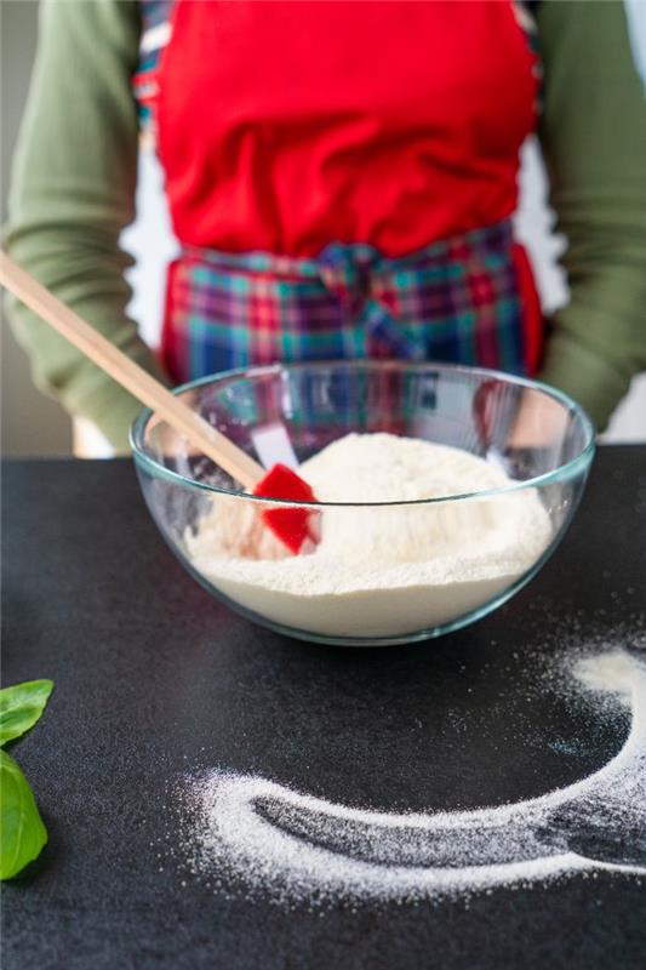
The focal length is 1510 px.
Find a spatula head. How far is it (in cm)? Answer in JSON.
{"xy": [289, 517], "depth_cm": 77.7}
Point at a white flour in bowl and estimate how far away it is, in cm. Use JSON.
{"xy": [377, 543], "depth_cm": 79.0}
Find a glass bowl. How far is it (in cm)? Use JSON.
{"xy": [360, 531], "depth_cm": 78.1}
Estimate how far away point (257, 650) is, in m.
0.85
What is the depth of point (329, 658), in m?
0.84
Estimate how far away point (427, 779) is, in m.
0.74
